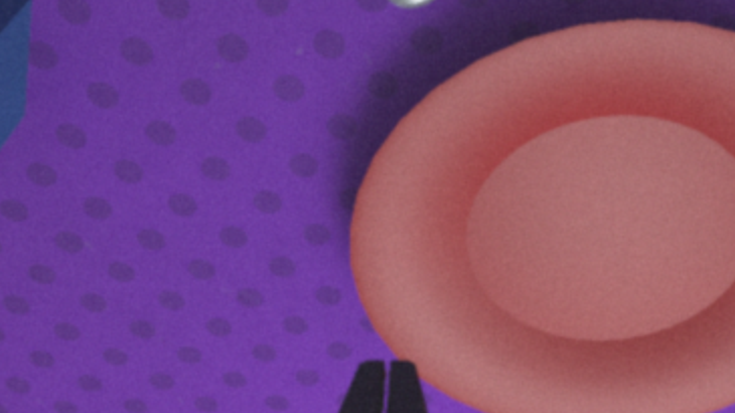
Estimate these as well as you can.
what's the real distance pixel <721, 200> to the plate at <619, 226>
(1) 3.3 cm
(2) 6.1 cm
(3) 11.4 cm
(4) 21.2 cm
(1) 3.3 cm
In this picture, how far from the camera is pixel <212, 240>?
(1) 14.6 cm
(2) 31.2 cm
(2) 31.2 cm
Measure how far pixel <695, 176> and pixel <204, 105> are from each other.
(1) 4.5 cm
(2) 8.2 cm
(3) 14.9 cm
(3) 14.9 cm
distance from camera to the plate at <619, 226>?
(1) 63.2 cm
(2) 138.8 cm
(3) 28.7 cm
(3) 28.7 cm
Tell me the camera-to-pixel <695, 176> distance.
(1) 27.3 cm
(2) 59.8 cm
(1) 27.3 cm
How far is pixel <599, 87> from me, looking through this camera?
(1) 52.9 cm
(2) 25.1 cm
(2) 25.1 cm
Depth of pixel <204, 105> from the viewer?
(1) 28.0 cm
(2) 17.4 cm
(1) 28.0 cm
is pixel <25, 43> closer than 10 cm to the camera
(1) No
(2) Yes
(1) No
